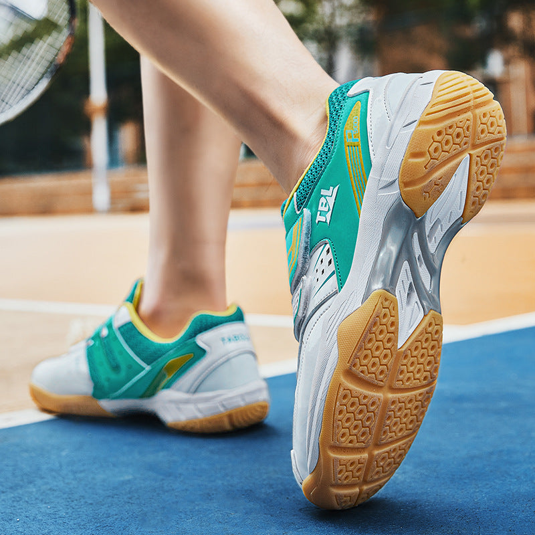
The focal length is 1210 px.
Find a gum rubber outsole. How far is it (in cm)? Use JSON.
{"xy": [369, 332], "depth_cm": 70.2}
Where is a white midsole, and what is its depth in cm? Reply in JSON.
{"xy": [364, 245], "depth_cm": 71.9}
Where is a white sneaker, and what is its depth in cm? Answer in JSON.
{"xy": [380, 268], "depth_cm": 71.2}
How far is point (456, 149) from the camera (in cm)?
70.3
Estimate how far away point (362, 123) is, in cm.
73.0
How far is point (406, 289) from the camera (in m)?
0.718
